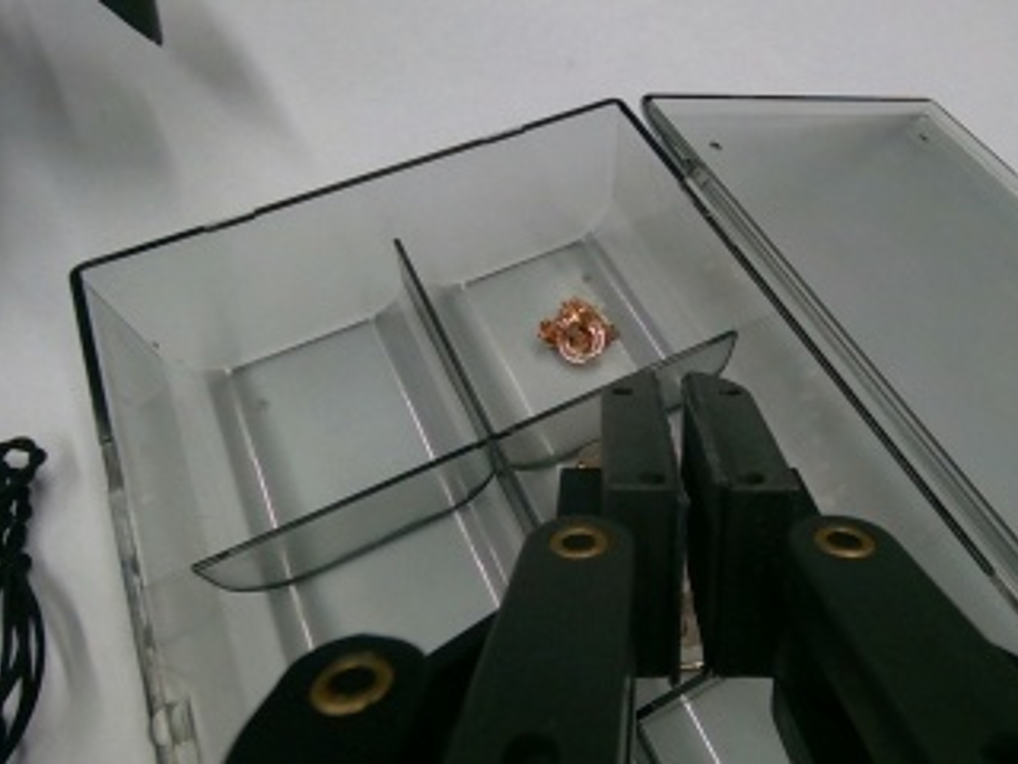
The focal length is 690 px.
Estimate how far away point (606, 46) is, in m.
0.25
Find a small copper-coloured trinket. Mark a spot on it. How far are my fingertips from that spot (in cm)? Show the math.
Where the fingertips would meet: pixel (667, 422), depth ≈ 11.2 cm
Small copper-coloured trinket: pixel (577, 332), depth ≈ 17.6 cm
Forward = object depth − fingertip depth = 17.6 − 11.2 = 6.4 cm
Right of the fingertips ≈ -1.8 cm
Down from the fingertips ≈ -1.9 cm
Total distance = √(forward² + right² + down²) = √(6.4² + (-1.8)² + (-1.9)²) = 6.9 cm
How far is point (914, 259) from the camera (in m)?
0.20
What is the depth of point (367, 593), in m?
0.15
